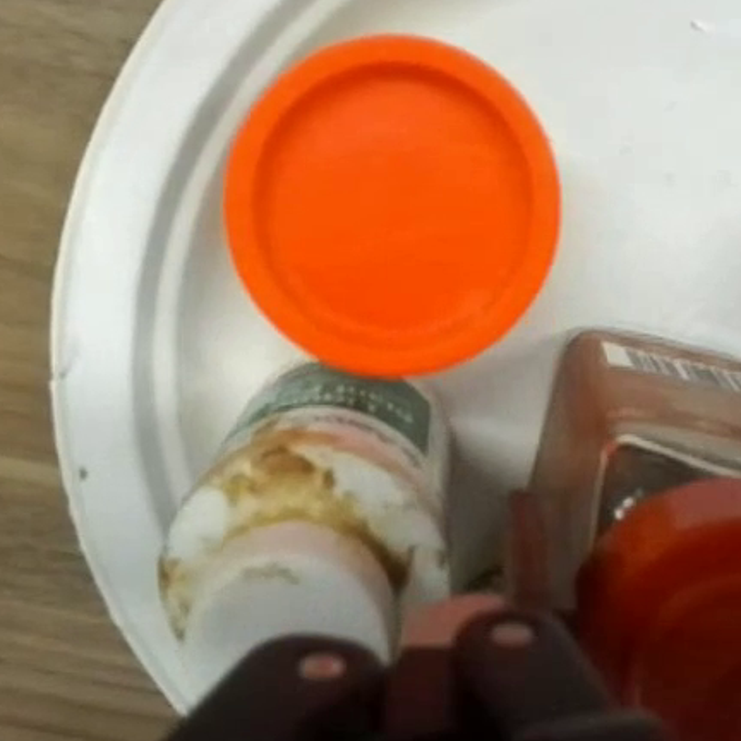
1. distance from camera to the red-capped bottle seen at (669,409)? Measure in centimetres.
19.1
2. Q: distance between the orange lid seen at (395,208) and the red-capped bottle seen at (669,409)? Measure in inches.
2.0
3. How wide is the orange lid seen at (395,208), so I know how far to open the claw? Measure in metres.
0.051
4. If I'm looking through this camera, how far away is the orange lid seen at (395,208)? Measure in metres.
0.189
